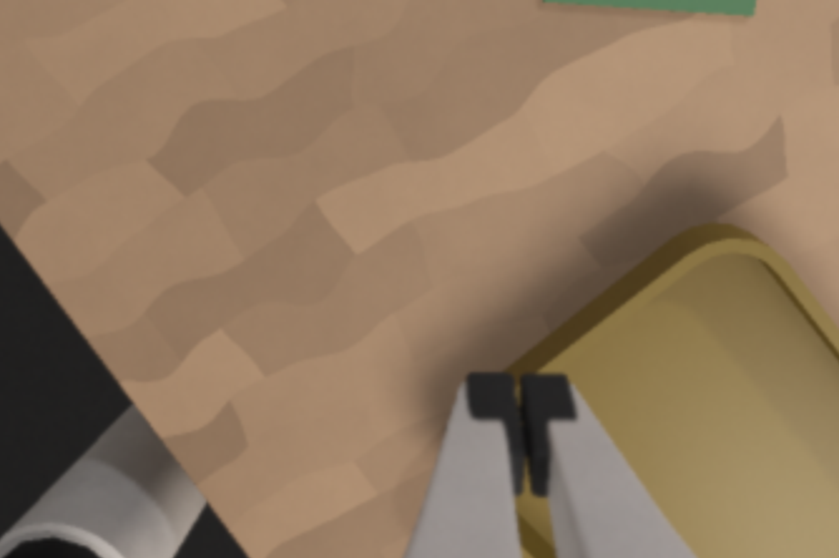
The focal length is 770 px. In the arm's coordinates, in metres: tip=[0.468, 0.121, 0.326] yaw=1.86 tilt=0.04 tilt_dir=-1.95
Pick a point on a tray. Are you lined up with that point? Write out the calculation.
Tray: pixel (790, 483)
Spot straight below the gripper: (497, 157)
Gap right in the image ≈ 0.173 m
Gap up in the image ≈ -0.179 m
Image right, in the arm's axes = (cos(yaw), sin(yaw)) = (cos(1.86), sin(1.86)) = (-0.285, 0.958)
Image up, in the arm's axes = (-sin(yaw), cos(yaw)) = (-0.958, -0.285)
Move = gap right * image right + gap up * image up = 0.173 * (-0.285, 0.958) + (-0.179) * (-0.958, -0.285) = (0.122, 0.217) m
Target = tip + move = (0.468, 0.121) + (0.122, 0.217) = (0.590, 0.338) m
Length of the move = sqrt(0.122^2 + 0.217^2) = 0.249 m
Lined up (within 0.02 m)? 0.249 >= 0.02, so no
